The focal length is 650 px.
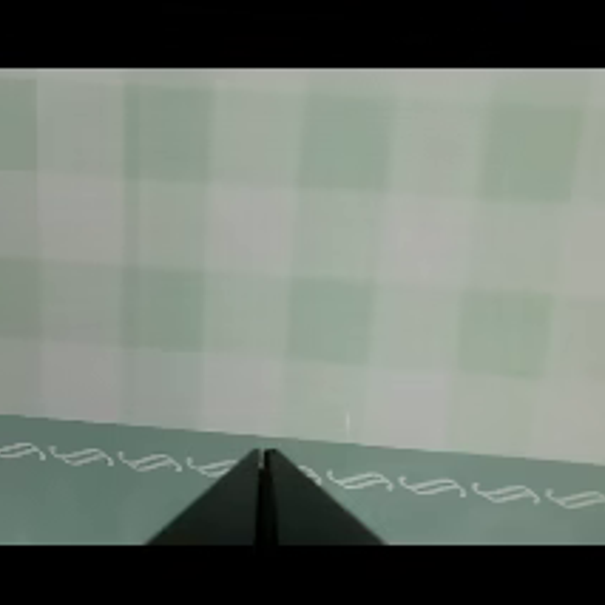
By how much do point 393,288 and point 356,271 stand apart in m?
0.020

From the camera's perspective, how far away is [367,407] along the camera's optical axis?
1.083 ft

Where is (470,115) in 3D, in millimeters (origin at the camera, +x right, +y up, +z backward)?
(75, 84, -305)

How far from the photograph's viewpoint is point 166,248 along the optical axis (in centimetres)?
31.7

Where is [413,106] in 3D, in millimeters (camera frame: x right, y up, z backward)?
(50, 88, -304)

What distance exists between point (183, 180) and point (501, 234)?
0.152m

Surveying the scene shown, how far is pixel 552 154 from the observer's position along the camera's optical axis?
0.308m

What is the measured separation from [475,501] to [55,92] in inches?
11.38

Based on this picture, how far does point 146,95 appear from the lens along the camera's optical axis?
0.995ft

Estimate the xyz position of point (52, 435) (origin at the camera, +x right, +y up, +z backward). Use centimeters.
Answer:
(-13.2, -7.0, -33.3)

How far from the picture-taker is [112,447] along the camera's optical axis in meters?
0.334

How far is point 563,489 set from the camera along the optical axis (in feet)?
1.109

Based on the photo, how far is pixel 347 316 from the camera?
0.322 meters

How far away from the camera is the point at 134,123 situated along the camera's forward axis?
0.306 metres

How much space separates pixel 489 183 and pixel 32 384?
0.246 meters

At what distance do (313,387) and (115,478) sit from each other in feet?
0.386

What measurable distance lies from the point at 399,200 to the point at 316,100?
0.194 feet

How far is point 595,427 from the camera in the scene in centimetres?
33.2
